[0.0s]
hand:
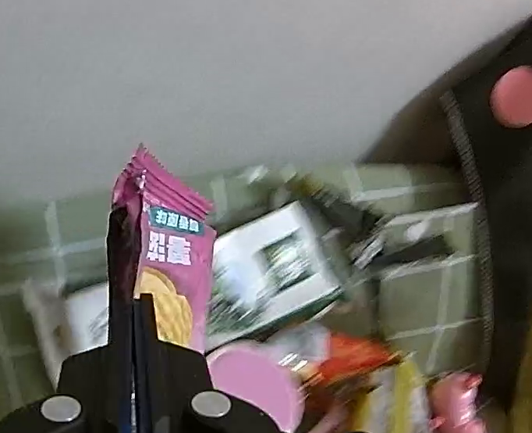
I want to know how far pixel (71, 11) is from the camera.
roughly 6.5 inches
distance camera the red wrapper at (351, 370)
roughly 9.4 inches
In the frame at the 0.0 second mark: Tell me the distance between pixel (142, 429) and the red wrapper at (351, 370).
roughly 7.0 inches
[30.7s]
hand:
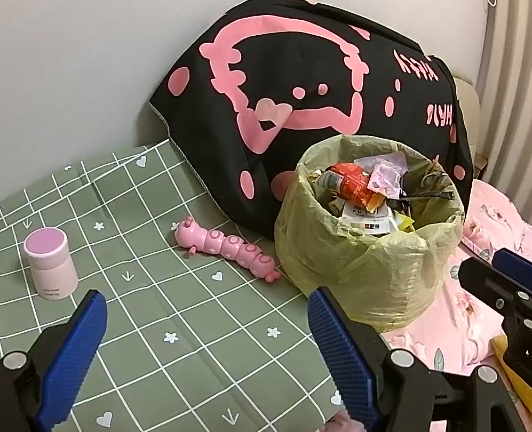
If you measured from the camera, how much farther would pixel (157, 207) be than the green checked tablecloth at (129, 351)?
roughly 5.9 inches
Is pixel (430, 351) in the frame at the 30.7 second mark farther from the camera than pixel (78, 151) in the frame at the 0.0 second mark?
yep
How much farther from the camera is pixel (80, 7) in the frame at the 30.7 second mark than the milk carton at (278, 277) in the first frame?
2.1 inches
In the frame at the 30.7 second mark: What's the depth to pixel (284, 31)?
roughly 18.3 inches
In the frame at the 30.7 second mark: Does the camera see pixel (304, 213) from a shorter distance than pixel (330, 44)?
yep
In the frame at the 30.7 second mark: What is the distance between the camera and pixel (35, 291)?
roughly 11.8 inches
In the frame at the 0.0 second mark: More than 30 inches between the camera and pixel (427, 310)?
nope
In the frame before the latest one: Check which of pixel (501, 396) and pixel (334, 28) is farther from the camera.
pixel (501, 396)
